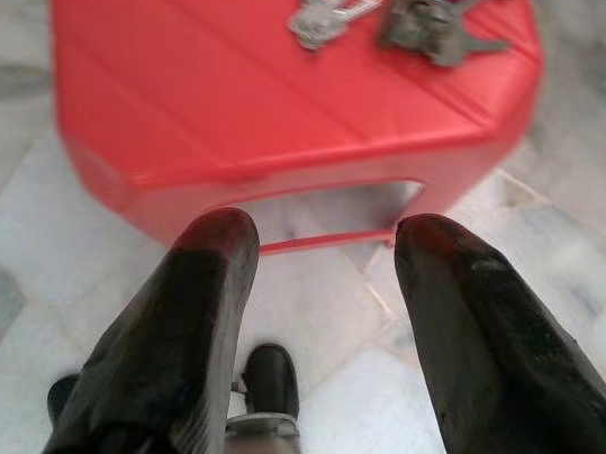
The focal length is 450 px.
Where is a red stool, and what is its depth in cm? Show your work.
Location: (198, 109)
Edges: (57, 87), (536, 87)
Span in the image = 536 − 57 = 479 px
Physical span ≈ 25.8 cm
Depth = focal length × physical span / span in the image = 450 × 25.8 / 479 = 24.2 cm
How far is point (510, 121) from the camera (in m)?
0.244
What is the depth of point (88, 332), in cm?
62.8
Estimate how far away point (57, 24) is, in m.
0.247
